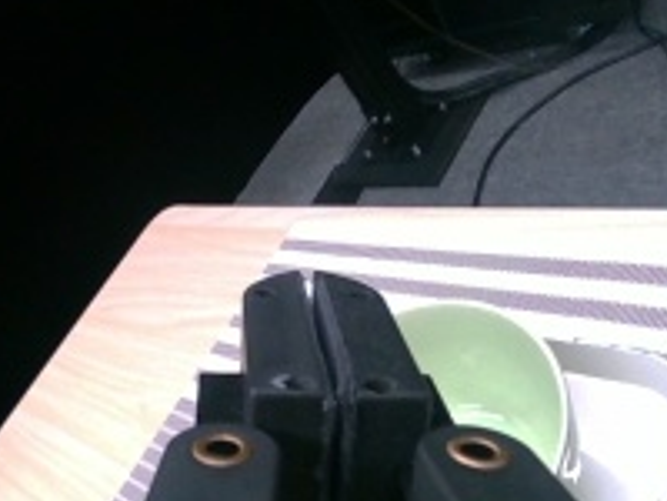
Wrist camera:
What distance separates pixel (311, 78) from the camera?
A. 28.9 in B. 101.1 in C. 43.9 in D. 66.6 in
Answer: D
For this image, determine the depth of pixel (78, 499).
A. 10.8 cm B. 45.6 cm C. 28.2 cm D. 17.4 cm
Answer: B
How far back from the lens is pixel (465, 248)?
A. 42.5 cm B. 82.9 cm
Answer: A
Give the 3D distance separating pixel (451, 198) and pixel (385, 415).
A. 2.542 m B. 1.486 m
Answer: B
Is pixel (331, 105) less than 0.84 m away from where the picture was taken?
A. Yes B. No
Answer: B
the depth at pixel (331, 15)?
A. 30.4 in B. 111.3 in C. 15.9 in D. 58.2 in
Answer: D
